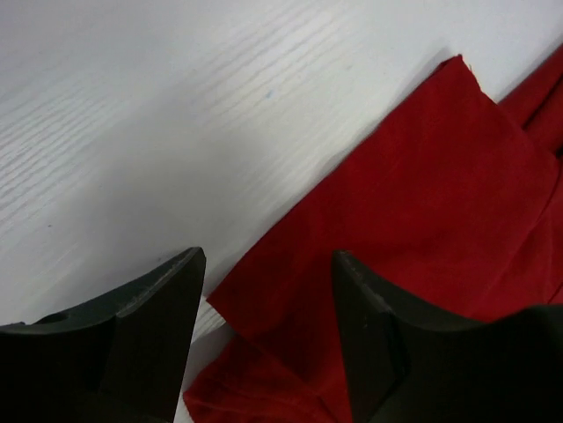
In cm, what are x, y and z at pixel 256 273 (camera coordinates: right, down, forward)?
(-1.0, 2.6, 15.7)

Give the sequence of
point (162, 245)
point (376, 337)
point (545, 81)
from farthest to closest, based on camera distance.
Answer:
point (545, 81) > point (162, 245) > point (376, 337)

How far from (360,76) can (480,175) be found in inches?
3.71

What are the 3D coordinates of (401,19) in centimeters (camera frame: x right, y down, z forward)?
(6.2, -9.9, 17.1)

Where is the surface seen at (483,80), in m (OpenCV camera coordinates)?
(0.122, -0.081, 0.201)

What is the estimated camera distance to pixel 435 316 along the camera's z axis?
0.07 m

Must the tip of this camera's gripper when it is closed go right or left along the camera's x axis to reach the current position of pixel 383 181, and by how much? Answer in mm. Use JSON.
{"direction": "right", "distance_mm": 60}

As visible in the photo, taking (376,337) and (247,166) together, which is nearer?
(376,337)

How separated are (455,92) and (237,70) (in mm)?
121

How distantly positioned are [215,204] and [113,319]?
0.08 metres

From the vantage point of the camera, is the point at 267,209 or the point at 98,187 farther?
the point at 267,209

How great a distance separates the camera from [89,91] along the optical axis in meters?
0.12

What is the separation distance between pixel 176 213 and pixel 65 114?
0.176ft

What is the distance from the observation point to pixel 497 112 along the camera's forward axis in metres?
0.20

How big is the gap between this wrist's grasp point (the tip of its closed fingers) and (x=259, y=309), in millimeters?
27

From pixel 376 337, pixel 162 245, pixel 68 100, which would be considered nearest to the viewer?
pixel 376 337

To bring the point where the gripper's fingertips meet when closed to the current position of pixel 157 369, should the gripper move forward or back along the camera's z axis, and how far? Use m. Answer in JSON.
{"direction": "back", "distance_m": 0.051}

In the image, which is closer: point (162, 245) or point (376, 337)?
point (376, 337)

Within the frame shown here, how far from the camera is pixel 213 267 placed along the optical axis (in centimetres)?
15.4

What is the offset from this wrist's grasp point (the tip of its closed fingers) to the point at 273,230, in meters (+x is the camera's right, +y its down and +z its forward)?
(0.003, -0.011, 0.010)

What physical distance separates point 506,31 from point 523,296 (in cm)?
17.5

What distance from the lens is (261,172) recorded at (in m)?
0.15

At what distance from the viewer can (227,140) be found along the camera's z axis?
0.481 feet

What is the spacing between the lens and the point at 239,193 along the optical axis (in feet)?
0.50

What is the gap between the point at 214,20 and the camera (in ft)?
0.45

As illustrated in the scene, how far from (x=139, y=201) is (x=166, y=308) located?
51mm

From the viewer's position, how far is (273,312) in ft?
0.53
